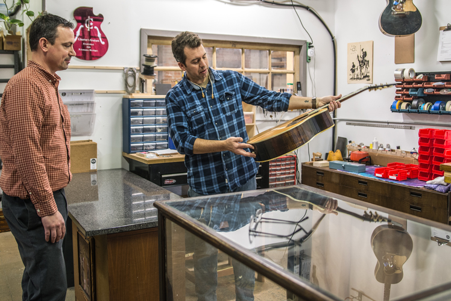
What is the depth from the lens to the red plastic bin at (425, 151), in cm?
345.1
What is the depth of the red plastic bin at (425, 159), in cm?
349.0
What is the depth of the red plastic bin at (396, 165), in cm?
384.8
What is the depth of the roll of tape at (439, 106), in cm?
370.5
